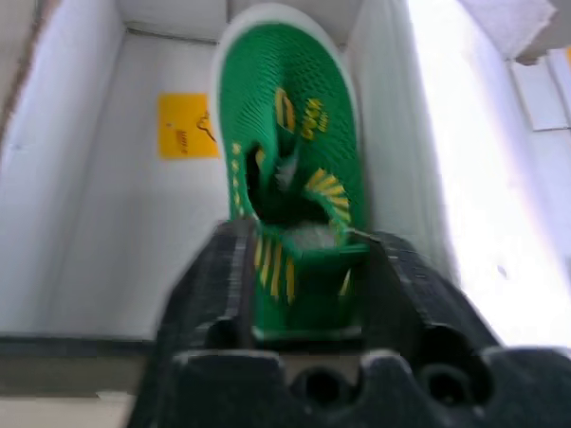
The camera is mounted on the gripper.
[request] green shoe visible?
[reply] Yes
